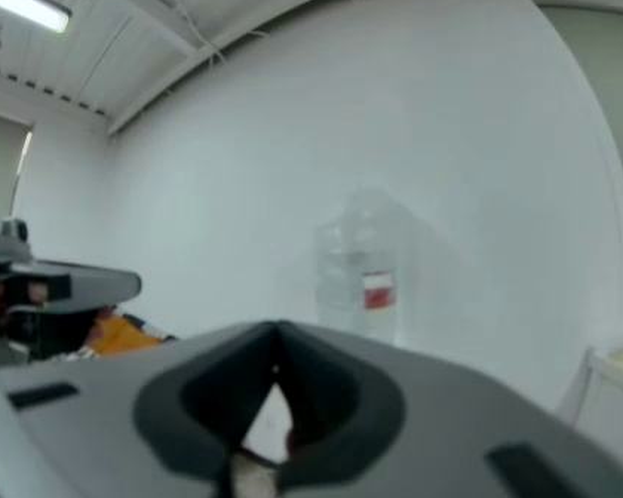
**Tell me the distance from the camera to the bottle at pixel [361, 270].**
About 61cm

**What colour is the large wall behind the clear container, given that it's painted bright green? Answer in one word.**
White

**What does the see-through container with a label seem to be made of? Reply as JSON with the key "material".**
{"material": "plastic"}

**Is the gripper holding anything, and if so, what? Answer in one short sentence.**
The gripper doesn't appear to be holding anything.

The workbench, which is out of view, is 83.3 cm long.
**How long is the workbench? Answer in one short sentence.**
The workbench is 83.3 cm long.

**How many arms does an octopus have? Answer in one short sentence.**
An octopus has eight arms.

